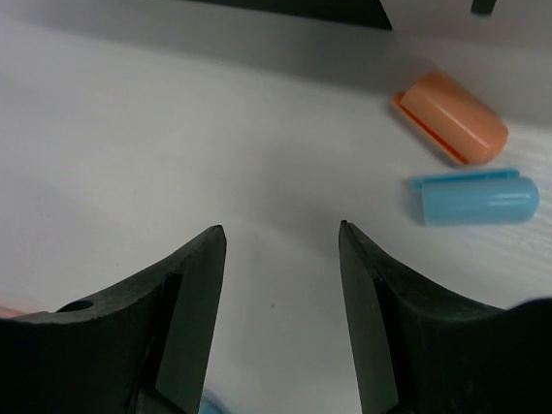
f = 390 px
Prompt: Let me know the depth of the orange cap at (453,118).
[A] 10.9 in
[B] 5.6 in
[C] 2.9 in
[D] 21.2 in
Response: B

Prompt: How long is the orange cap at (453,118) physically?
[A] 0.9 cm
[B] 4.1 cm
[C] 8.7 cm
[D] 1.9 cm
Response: B

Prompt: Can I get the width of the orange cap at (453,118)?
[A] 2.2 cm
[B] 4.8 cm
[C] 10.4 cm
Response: A

